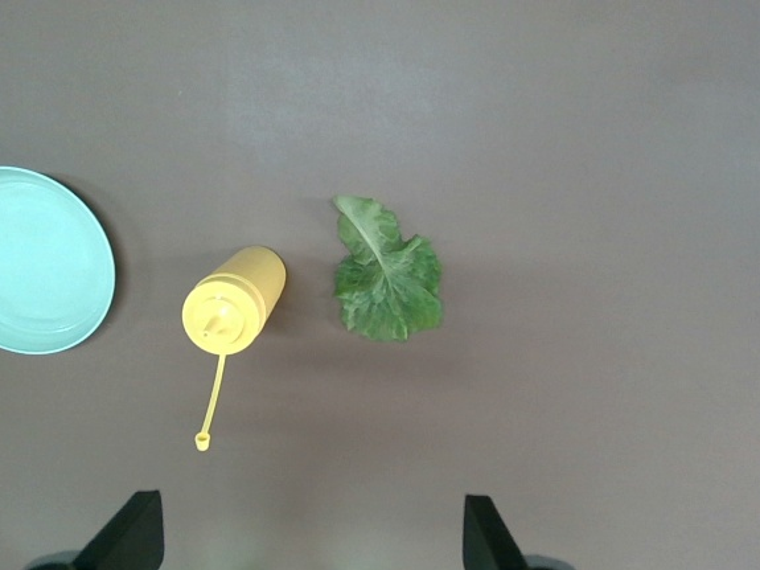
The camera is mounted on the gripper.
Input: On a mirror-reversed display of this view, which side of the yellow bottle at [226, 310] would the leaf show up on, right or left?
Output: Left
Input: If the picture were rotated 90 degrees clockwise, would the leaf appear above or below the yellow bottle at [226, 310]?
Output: Below
